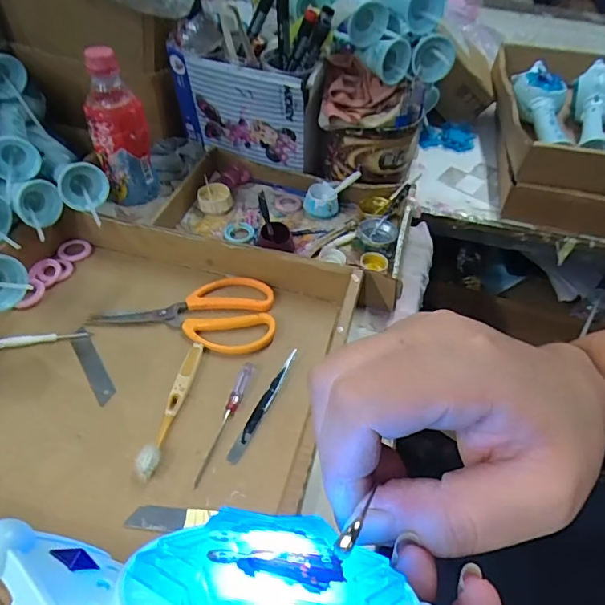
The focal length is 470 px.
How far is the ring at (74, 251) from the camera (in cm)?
56.6
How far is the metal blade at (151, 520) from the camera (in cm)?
36.7
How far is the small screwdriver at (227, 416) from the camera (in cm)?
41.9
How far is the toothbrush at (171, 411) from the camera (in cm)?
42.5
